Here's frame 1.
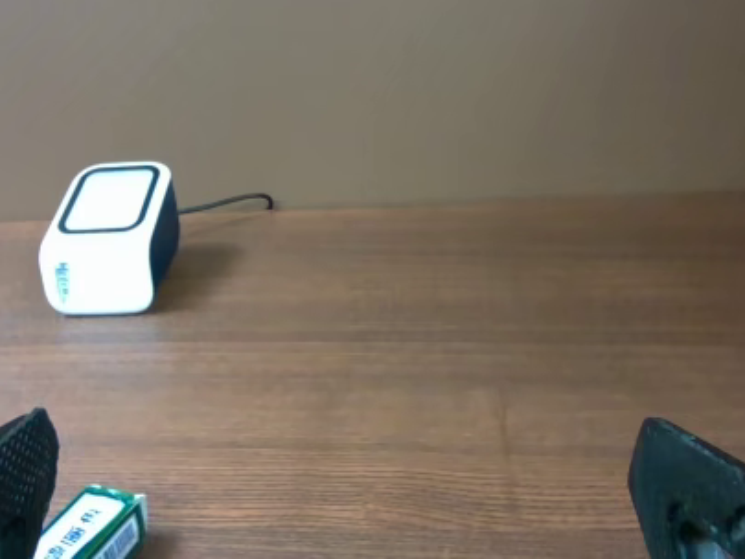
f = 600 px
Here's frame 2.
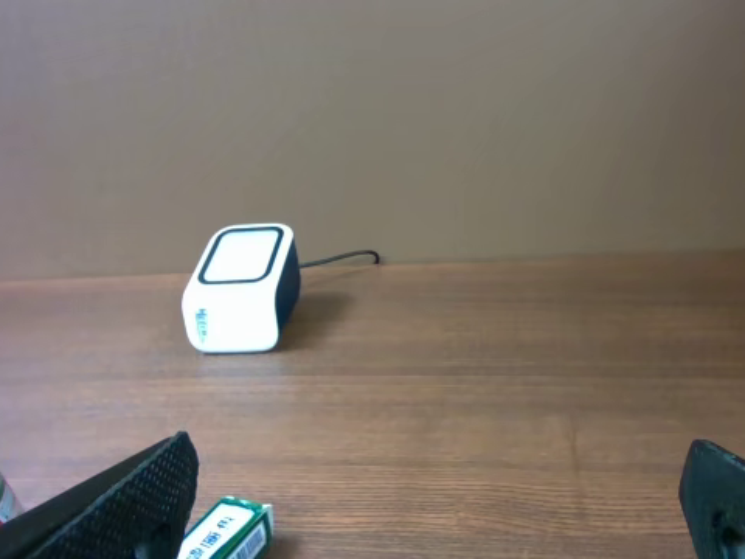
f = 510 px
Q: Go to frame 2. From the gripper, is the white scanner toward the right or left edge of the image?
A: left
